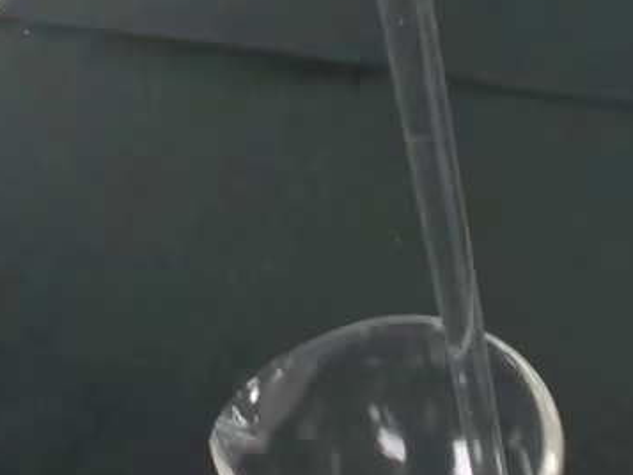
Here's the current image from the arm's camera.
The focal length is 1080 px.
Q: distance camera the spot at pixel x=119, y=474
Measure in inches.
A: 13.4 inches.
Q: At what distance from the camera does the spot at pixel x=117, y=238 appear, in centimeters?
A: 42.6 centimeters.
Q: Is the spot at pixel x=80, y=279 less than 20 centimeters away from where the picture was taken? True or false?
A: False.
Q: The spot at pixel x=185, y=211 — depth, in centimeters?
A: 43.0 centimeters.
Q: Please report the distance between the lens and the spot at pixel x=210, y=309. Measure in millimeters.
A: 386 millimeters.
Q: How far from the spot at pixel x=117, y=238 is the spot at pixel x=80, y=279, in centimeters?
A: 2.4 centimeters.
